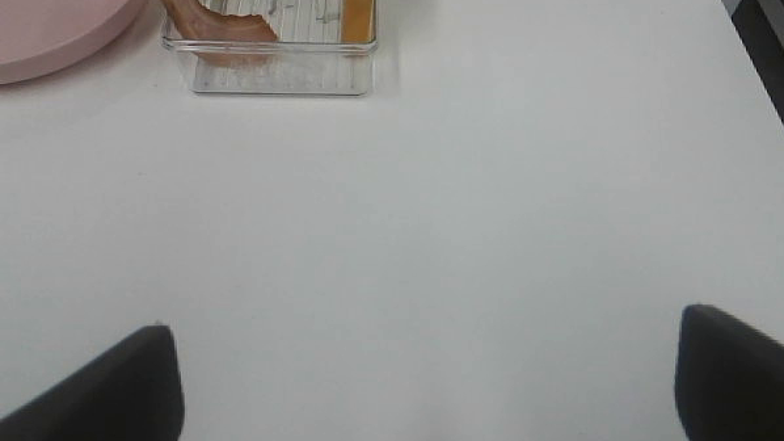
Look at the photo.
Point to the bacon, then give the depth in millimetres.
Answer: x=189, y=15, 424 mm
